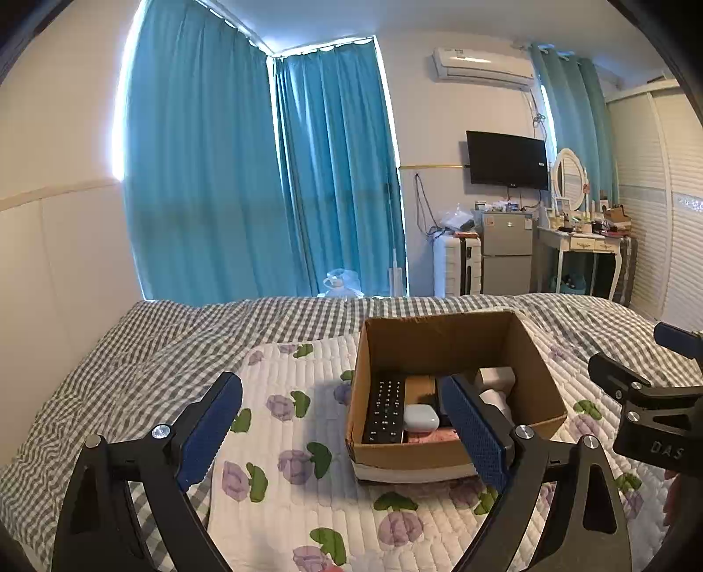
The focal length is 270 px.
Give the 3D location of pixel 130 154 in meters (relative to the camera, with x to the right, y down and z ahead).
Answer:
(-0.791, -0.541, 0.668)

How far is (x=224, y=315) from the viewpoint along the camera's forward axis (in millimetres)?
609

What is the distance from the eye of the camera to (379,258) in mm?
2140

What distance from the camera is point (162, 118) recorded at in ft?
2.54

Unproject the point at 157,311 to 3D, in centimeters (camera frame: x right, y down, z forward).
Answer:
(-54.5, 3.6, 66.5)

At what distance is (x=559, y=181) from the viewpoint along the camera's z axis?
1474mm

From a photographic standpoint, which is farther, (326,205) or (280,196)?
(326,205)

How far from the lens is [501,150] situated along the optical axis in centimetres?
156.8

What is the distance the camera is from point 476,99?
1495 mm

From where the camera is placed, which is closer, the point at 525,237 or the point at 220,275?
the point at 220,275

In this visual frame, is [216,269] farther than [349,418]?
Yes

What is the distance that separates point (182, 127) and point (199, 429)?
136.0cm

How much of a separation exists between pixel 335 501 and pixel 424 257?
2.00 m

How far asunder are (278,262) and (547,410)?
70.15 inches

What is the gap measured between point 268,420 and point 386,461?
0.570 feet

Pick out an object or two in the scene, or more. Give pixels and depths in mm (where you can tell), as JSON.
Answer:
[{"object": "suitcase", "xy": [457, 264], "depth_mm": 1628}, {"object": "open cardboard box", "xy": [444, 343], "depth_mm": 356}, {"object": "grey checked bedspread", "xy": [145, 352]}, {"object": "white flowered quilt", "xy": [281, 423], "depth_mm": 315}, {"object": "white case", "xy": [421, 418], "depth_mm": 285}, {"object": "bed stand blue curtains", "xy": [264, 176], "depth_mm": 1617}]

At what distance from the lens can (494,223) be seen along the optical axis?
1.51 m

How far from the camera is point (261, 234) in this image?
161.1 cm
